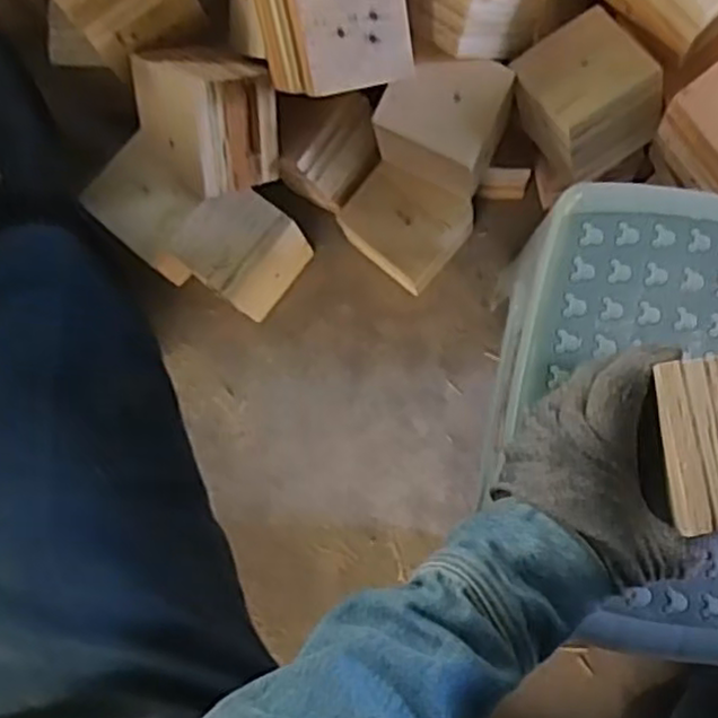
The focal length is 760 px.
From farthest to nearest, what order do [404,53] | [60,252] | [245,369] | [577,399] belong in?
[245,369] > [60,252] > [404,53] > [577,399]

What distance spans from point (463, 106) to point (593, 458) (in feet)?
1.291

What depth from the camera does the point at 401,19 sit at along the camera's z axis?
64.7cm

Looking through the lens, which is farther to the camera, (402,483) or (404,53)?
(402,483)

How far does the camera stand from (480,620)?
351 mm

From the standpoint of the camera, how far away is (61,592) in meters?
0.392

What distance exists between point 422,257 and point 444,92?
15.5 centimetres

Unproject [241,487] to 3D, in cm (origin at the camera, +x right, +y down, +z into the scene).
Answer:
(-11.7, 13.6, 80.8)

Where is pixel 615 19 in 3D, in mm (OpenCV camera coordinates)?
(228, -292, 680)

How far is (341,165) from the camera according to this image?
768 millimetres

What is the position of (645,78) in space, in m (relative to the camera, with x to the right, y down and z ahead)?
(0.238, -0.228, 0.630)

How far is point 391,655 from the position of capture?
33.4 cm

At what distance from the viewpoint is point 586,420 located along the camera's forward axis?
39.8 centimetres

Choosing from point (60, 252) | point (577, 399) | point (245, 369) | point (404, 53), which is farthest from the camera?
point (245, 369)

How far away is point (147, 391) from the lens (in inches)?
26.35

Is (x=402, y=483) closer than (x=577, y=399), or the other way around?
(x=577, y=399)

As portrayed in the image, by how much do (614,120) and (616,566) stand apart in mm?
418

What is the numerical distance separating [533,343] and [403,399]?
1.063 ft

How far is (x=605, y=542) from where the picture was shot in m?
0.376

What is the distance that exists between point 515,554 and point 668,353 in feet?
0.462

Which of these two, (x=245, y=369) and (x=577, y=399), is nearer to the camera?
(x=577, y=399)

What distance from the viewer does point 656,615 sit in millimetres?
447

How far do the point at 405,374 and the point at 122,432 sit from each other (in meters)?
0.321
